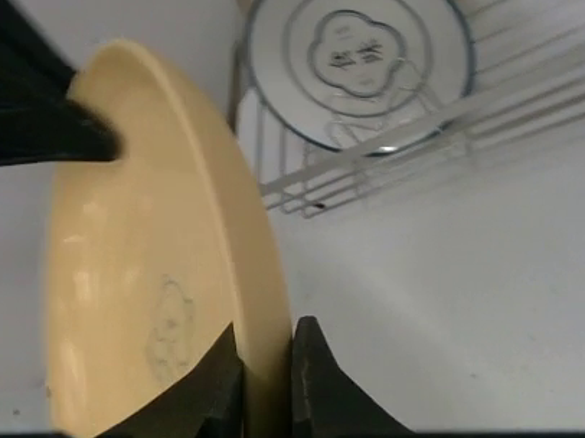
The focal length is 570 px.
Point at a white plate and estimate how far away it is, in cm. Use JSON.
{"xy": [359, 45], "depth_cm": 44.0}
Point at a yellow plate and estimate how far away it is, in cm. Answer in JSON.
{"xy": [164, 254], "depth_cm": 21.0}
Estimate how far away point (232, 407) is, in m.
0.090
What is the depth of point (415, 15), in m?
0.408
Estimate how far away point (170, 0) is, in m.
0.694
